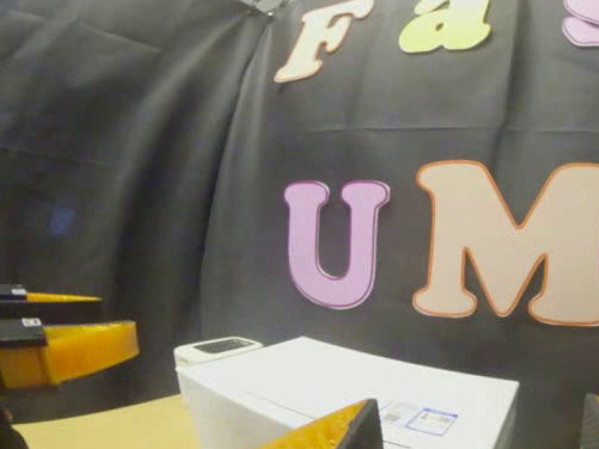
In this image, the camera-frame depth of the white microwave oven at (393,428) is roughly 35 cm.
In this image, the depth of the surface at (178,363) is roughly 77 cm.
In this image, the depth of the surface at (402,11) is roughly 77 cm.
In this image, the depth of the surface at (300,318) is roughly 85 cm.
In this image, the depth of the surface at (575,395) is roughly 45 cm.
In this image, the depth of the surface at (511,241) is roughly 54 cm.
